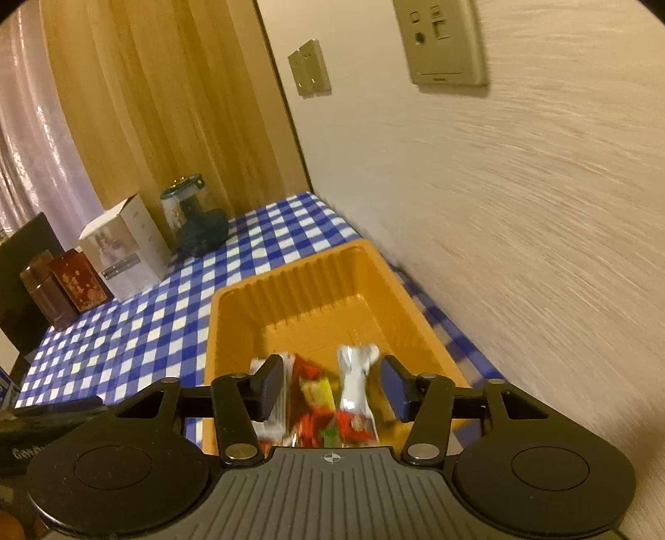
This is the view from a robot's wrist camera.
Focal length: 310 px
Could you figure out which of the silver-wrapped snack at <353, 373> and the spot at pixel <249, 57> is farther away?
spot at pixel <249, 57>
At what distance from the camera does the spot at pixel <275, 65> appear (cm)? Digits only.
58.7
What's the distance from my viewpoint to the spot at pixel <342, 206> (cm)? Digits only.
60.3
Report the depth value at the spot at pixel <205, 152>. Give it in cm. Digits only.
64.7
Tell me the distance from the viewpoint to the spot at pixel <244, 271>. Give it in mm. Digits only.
554
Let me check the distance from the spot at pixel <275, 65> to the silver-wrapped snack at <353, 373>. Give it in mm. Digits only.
691
